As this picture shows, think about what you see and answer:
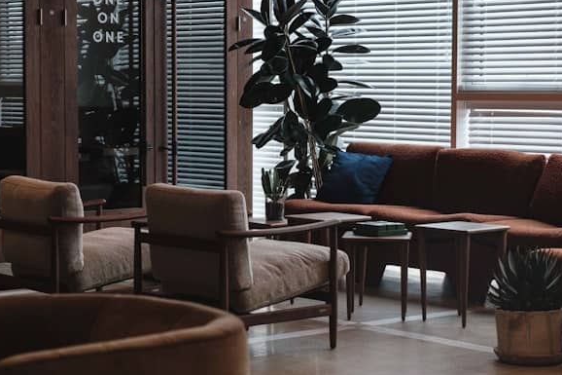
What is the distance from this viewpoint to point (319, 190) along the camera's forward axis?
28.0ft

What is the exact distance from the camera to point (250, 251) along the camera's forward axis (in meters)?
5.83

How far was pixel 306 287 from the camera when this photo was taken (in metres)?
5.79

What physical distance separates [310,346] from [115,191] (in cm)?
383

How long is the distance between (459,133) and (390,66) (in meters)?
0.92

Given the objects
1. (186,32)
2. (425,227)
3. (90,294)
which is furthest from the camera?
(186,32)

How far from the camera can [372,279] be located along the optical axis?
26.2 ft

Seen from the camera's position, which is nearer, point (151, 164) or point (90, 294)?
point (90, 294)

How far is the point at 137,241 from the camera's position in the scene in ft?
18.7

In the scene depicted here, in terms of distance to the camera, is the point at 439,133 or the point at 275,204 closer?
the point at 275,204

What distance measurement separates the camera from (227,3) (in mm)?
9793

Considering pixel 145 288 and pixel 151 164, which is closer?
pixel 145 288

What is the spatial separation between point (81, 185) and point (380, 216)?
2.77 m

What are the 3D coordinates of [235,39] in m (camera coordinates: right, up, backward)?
(-0.40, 1.30, -9.86)

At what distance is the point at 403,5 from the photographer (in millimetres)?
9055

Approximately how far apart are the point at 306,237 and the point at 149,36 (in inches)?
120

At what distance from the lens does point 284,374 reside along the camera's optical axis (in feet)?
17.6

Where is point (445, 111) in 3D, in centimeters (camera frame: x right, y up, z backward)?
(130, 60, -882)

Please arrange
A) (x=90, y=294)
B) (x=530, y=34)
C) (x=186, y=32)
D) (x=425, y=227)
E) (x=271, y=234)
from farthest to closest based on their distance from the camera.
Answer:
(x=186, y=32) → (x=530, y=34) → (x=425, y=227) → (x=271, y=234) → (x=90, y=294)

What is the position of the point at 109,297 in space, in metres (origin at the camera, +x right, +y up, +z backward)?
(-0.46, -0.30, -3.02)

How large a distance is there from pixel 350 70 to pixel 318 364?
14.6 feet

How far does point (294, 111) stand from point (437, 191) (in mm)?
1650

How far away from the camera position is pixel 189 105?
9716 mm
